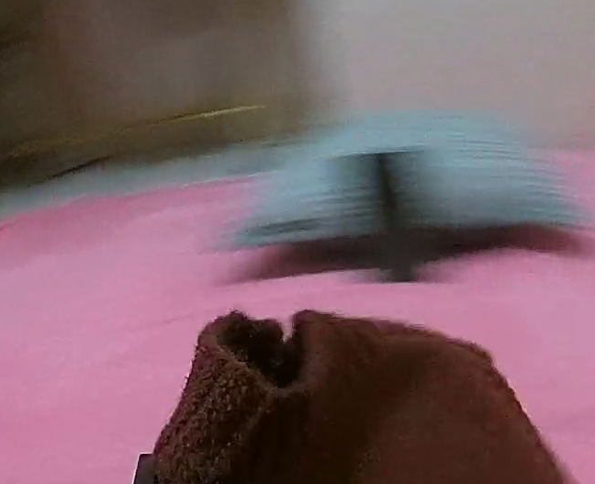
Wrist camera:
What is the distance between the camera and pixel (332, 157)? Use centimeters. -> Roughly 83.6 cm
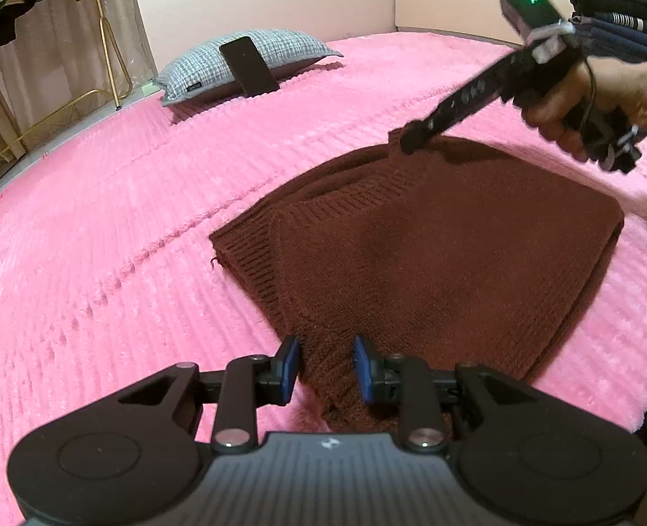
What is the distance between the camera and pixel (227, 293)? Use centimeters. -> Roughly 23.7 cm
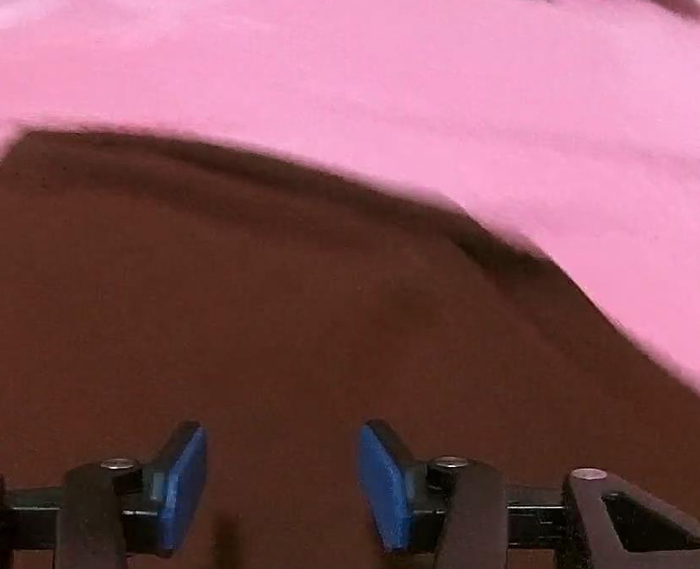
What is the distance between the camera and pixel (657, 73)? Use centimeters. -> Roughly 46.3 cm
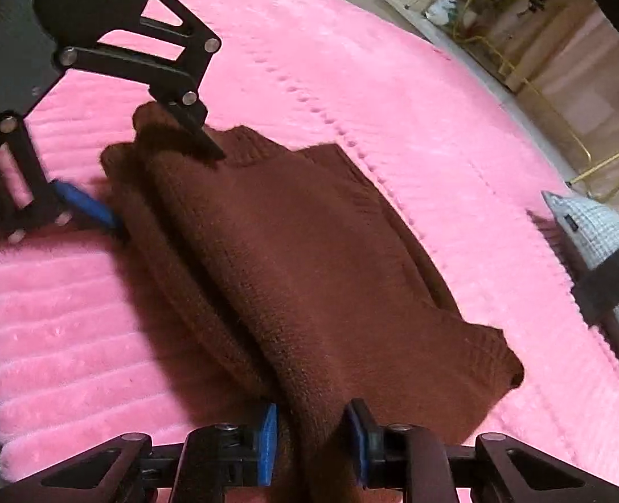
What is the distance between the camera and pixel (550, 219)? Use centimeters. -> Roughly 77.3 cm
